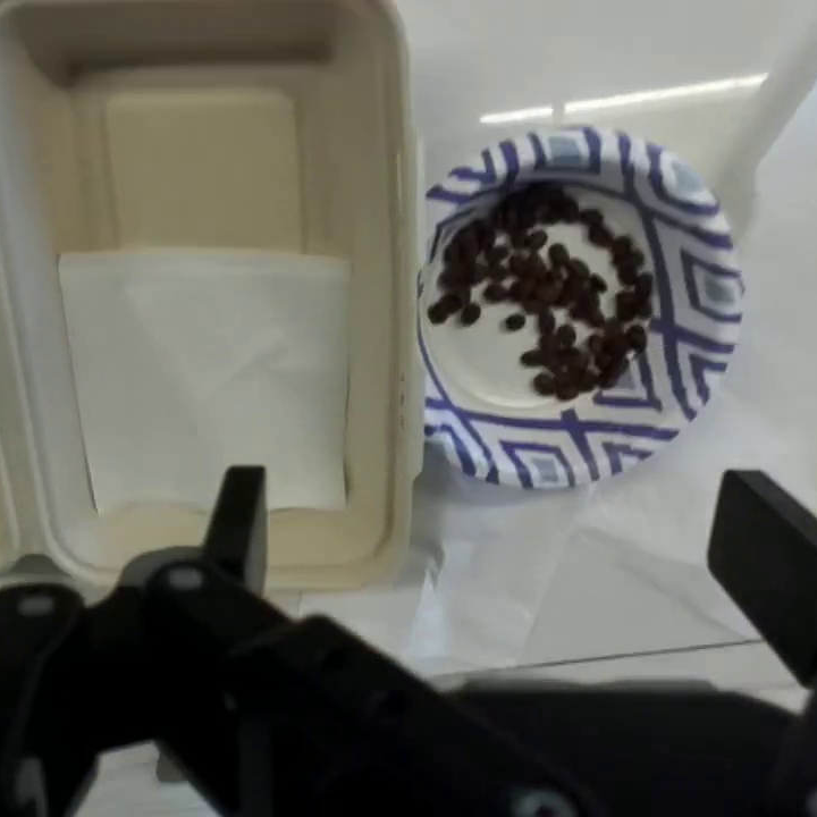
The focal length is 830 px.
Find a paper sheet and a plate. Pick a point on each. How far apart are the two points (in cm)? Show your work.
Paper sheet: at (205, 327), depth: about 35.3 cm
Plate: at (529, 440), depth: about 37.1 cm
Difference across the image: about 15.0 cm
Depth difference = 37.1 - 35.3 = 1.8 cm
Distance = sqrt(difference across the image^2 + depth difference^2) = sqrt(15.0^2 + 1.8^2) = 15.1 cm
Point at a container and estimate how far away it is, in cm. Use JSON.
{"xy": [125, 89], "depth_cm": 32.7}
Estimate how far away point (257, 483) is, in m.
0.147
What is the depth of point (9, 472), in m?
0.343
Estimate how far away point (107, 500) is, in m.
0.377
